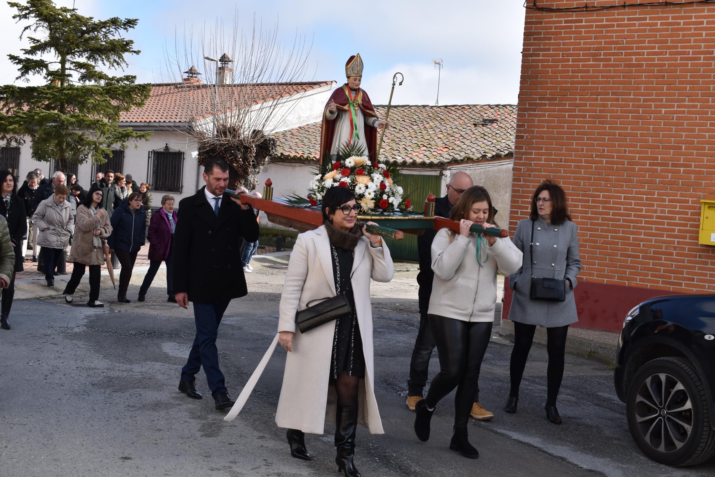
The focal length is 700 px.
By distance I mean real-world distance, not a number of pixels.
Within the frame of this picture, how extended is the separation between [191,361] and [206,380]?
2.13 ft

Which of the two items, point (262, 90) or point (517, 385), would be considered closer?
point (517, 385)

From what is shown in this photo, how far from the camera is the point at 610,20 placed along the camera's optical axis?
29.0ft

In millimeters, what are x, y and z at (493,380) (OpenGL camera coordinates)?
(1345, -1401, -6941)

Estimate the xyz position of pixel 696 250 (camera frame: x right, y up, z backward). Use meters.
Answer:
(4.03, -0.15, -8.34)

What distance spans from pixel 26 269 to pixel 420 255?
949 cm

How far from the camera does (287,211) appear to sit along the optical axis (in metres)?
5.26

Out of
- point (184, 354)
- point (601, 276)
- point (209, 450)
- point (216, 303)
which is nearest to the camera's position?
point (209, 450)

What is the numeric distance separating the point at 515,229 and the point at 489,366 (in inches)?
88.1

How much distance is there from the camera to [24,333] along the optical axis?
7762mm

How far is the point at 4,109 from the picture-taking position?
862 inches

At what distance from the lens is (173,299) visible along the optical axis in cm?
1070

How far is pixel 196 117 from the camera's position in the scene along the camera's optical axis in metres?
17.2

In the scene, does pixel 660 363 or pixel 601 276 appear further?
pixel 601 276

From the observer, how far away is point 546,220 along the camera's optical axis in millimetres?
5824

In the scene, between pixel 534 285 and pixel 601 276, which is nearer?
pixel 534 285

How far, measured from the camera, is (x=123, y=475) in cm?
401

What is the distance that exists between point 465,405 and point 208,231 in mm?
2373

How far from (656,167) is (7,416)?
742 centimetres

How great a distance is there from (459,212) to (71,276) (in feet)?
25.0

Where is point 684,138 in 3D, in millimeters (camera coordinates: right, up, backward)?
(3930, 1203, -8430)

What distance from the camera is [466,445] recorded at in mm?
4719

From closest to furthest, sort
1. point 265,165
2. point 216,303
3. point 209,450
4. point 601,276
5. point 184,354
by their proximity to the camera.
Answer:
point 209,450 < point 216,303 < point 184,354 < point 601,276 < point 265,165
